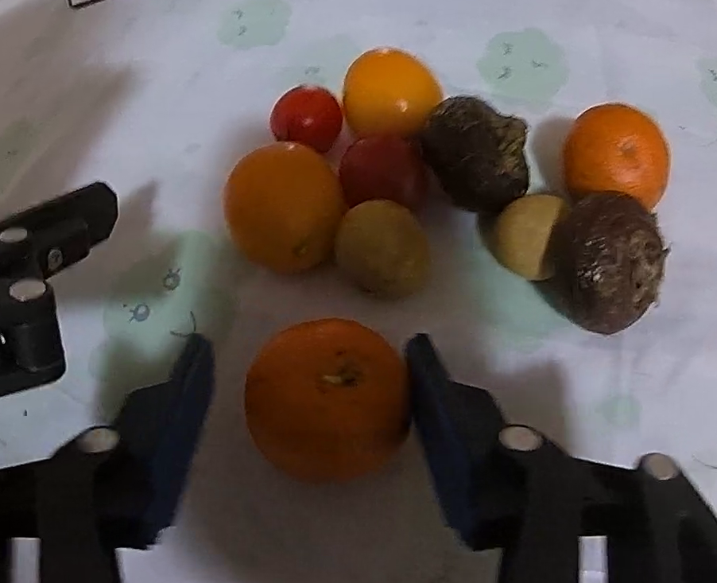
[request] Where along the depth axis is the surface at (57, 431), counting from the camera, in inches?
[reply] 5.0
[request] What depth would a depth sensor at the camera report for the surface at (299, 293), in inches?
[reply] 5.8
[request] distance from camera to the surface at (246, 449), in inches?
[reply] 4.9
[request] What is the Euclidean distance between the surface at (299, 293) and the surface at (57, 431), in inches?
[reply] 3.5
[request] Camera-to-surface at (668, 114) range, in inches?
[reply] 7.1
